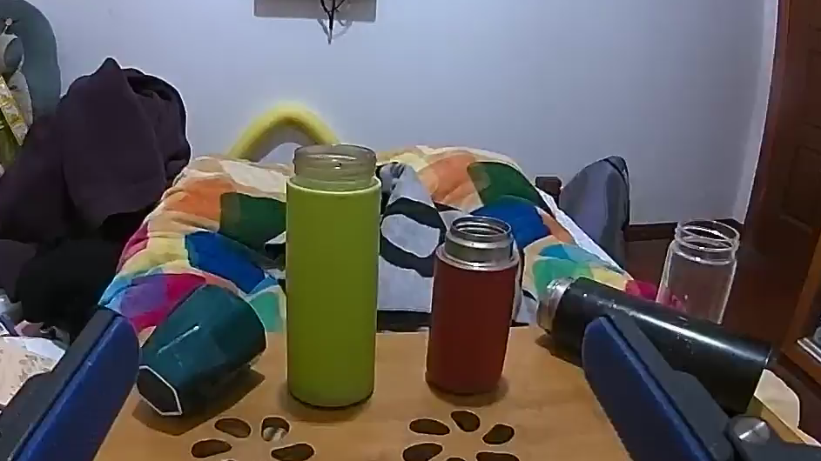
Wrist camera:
the colourful quilt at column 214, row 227 camera distance (inches): 34.5
estimated width of the tall green bottle (inches): 2.4
distance from camera to the tall green bottle (inches): 13.1
